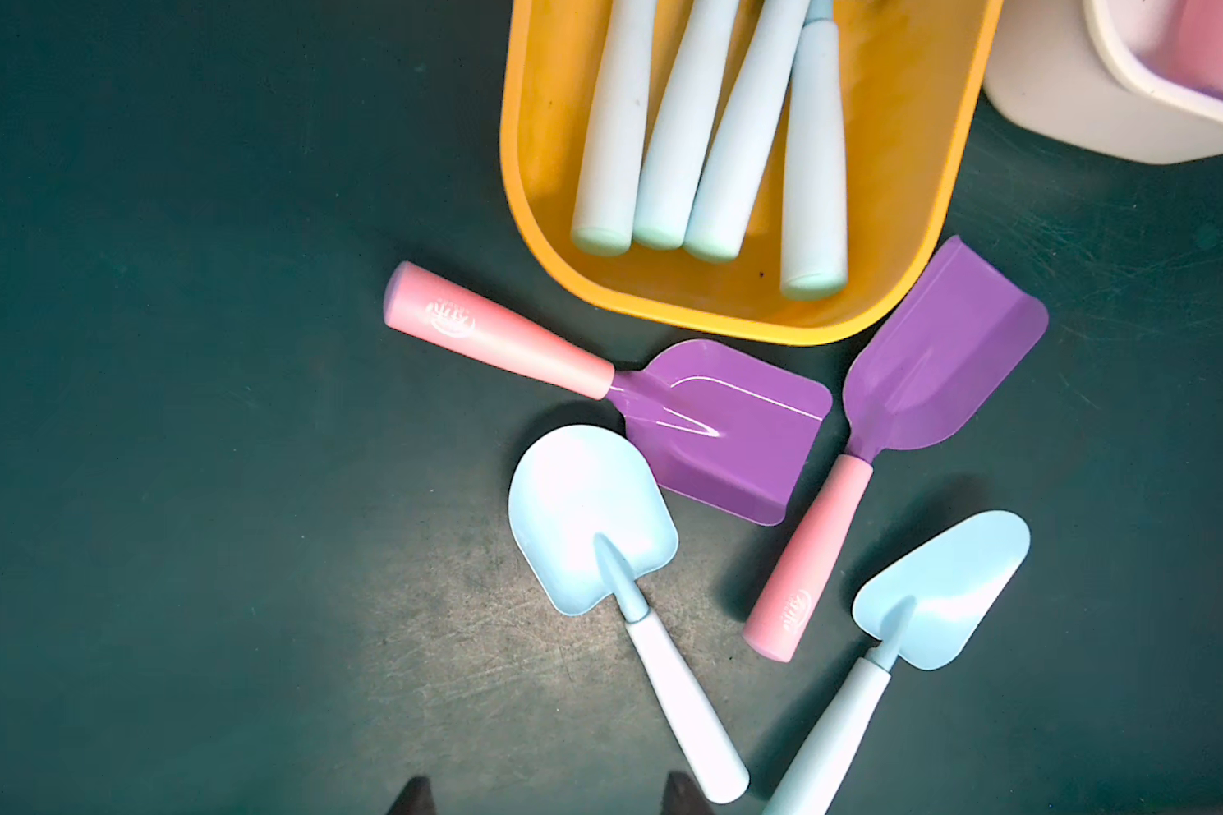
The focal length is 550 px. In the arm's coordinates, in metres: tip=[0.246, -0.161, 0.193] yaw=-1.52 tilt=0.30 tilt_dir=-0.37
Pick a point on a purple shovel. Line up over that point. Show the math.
Purple shovel: pixel (961, 331)
Going straight down, the gripper lands at: (507, 493)
Error right in the image ≈ 0.224 m
Error up in the image ≈ 0.070 m
Image right, in the arm's axes = (cos(yaw), sin(yaw)) = (cos(-1.52), sin(-1.52)) = (0.051, -0.999)
Image up, in the arm's axes = (-sin(yaw), cos(yaw)) = (0.999, 0.051)
Move = error right · image right + error up · image up = 0.224 · (0.051, -0.999) + 0.070 · (0.999, 0.051) = (0.081, -0.220) m
New position = tip + move = (0.246, -0.161) + (0.081, -0.220) = (0.327, -0.381) m
Distance to move = √(0.081² + (-0.220)²) = 0.234 m
Already lined up (within 0.02 m)? 0.234 ≥ 0.02, so no
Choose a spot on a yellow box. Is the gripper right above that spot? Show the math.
Yellow box: pixel (917, 36)
Going straight down, the gripper lands at: (507, 493)
Error right in the image ≈ 0.163 m
Error up in the image ≈ 0.176 m
Image right, in the arm's axes = (cos(yaw), sin(yaw)) = (cos(-1.52), sin(-1.52)) = (0.051, -0.999)
Image up, in the arm's axes = (-sin(yaw), cos(yaw)) = (0.999, 0.051)
Move = error right · image right + error up · image up = 0.163 · (0.051, -0.999) + 0.176 · (0.999, 0.051) = (0.184, -0.154) m
New position = tip + move = (0.246, -0.161) + (0.184, -0.154) = (0.430, -0.315) m
Distance to move = √(0.184² + (-0.154)²) = 0.240 m
Lined up (within 0.02 m)? 0.240 ≥ 0.02, so no
